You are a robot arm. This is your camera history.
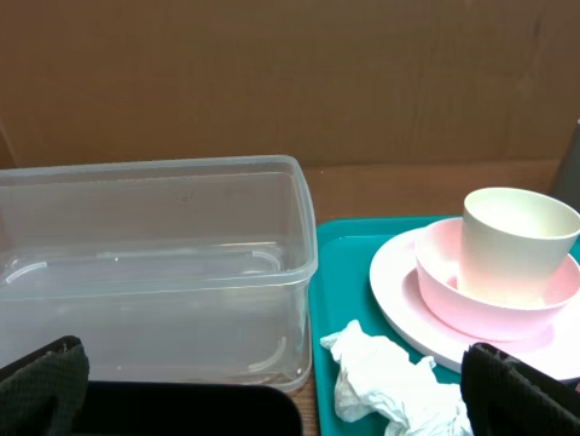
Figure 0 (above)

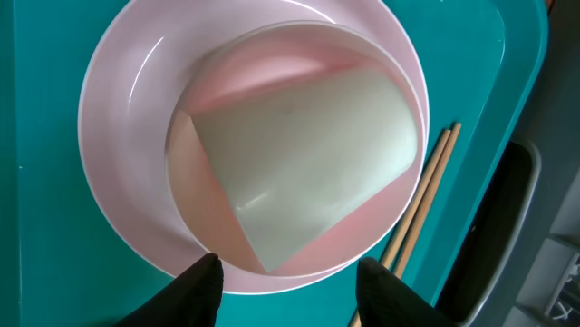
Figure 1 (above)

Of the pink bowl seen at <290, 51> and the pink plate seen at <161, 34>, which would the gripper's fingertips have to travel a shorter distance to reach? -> The pink bowl.
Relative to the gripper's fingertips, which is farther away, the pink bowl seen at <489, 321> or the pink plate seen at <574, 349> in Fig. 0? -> The pink plate.
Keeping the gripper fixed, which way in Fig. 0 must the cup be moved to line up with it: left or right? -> Left.
